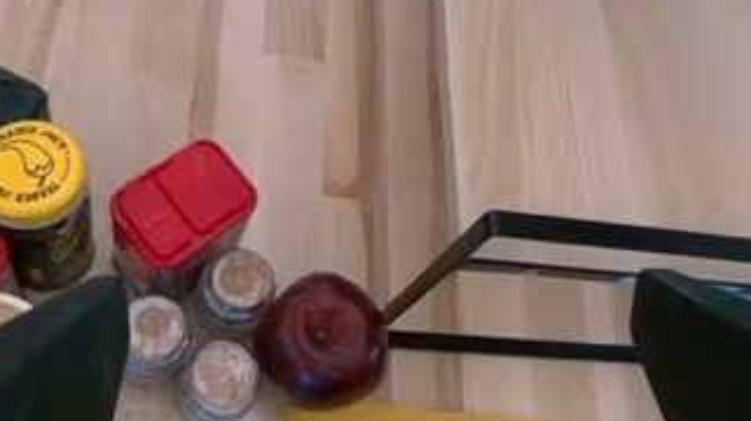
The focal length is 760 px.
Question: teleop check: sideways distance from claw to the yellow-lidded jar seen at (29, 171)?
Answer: 13.5 cm left

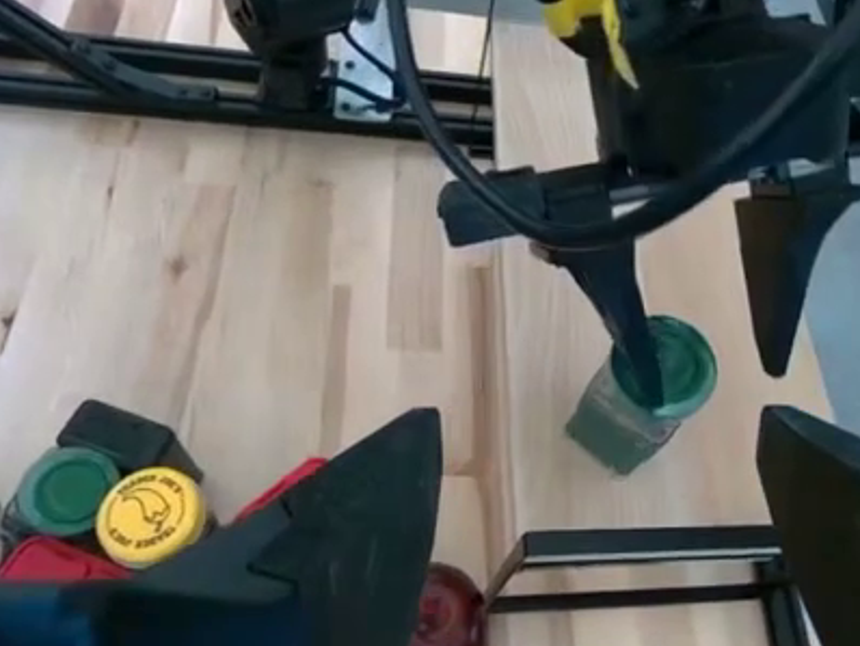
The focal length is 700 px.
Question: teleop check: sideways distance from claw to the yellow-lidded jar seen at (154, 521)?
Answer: 20.5 cm left

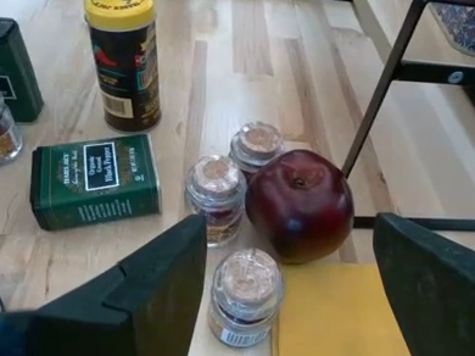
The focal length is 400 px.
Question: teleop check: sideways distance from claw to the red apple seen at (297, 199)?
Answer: 1.4 cm right

